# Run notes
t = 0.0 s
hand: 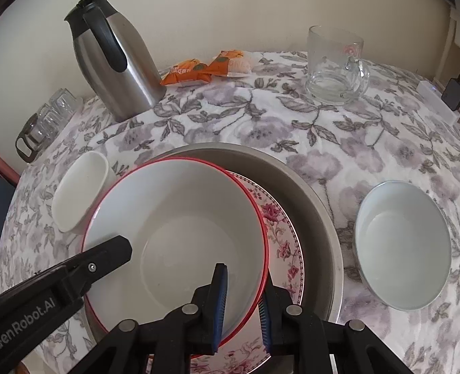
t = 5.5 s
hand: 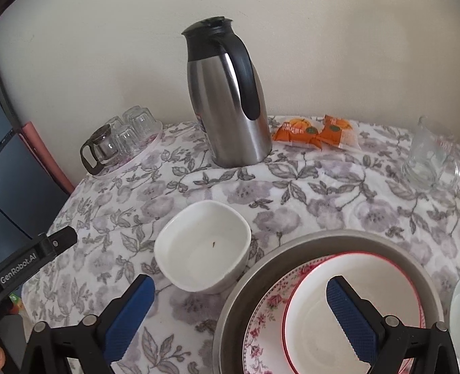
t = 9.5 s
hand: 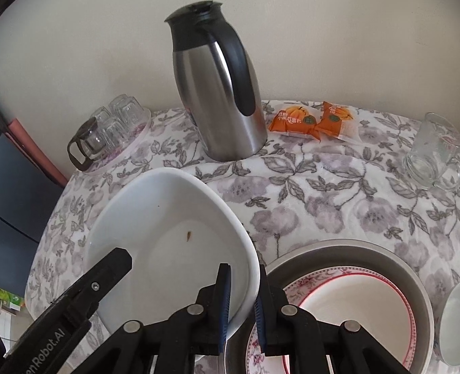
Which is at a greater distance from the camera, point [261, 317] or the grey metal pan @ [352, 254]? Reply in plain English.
Measured from the camera, the farther of point [261, 317] and the grey metal pan @ [352, 254] is the grey metal pan @ [352, 254].

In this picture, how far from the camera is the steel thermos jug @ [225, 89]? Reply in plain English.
The image puts the steel thermos jug @ [225, 89] at a depth of 10.7 inches.

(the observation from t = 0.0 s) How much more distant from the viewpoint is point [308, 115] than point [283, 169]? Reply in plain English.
Along the optical axis, point [308, 115] is offset behind point [283, 169] by 4.1 inches.

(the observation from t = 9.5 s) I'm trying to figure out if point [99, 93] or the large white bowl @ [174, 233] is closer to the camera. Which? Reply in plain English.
When point [99, 93] and the large white bowl @ [174, 233] are compared by distance to the camera, the closer is the large white bowl @ [174, 233].

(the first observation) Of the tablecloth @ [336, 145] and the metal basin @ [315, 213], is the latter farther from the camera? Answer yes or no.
No.

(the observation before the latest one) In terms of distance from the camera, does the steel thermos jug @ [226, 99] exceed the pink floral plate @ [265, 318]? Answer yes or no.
Yes.

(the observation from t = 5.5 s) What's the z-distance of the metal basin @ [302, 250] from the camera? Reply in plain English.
The metal basin @ [302, 250] is at a depth of 7.6 inches.

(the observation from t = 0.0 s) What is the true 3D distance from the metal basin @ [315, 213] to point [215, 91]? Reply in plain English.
The estimated distance from point [215, 91] to the metal basin @ [315, 213] is 10.5 inches.

